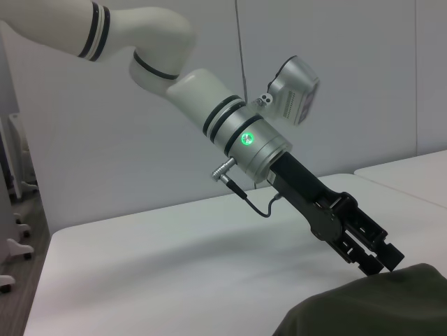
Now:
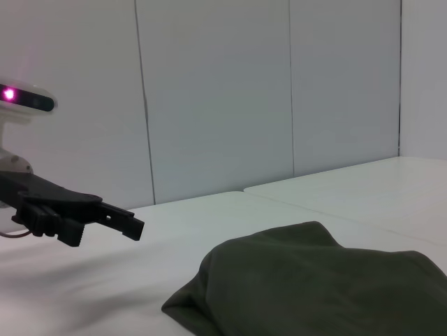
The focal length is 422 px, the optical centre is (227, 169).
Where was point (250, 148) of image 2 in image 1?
[363, 124]
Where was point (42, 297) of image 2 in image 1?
[137, 299]
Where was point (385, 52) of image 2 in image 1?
out of view
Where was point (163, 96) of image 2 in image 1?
[264, 73]
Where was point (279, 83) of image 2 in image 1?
[400, 47]
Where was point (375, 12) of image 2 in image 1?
out of view
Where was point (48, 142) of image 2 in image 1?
[150, 129]
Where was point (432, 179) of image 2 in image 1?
out of view
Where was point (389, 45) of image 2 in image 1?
out of view
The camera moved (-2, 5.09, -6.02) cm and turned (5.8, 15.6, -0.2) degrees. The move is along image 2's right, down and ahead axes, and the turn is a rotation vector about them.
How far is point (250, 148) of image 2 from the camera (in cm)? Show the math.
Same point in image 1: (363, 124)
Lens distortion: small
Without the rotation = (363, 124) rotated by (-5.8, -15.6, 0.2) degrees = (243, 169)
Shift in y = 169 - 148 = 21 px
Pixels from centre = 169 - 169 = 0 px
Depth = (focal length × move down - pixels from centre × move ahead) / shift = (422 × 5.09 - 0 × (-6.02)) / 21 = (2147.98 - 0) / 21 = 2147.98 / 21 = 102.3 cm
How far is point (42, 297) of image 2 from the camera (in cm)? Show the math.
Same point in image 1: (137, 299)
Lens distortion: small
Without the rotation = (137, 299) rotated by (-5.8, -15.6, 0.2) degrees = (-1, 364)
Shift in y = 364 - 297 = 67 px
Pixels from centre = 364 - 169 = 195 px
Depth = (focal length × move down - pixels from centre × move ahead) / shift = (422 × 5.09 - 195 × (-6.02)) / 67 = (2147.98 - (-1173.9)) / 67 = 3321.88 / 67 = 49.6 cm
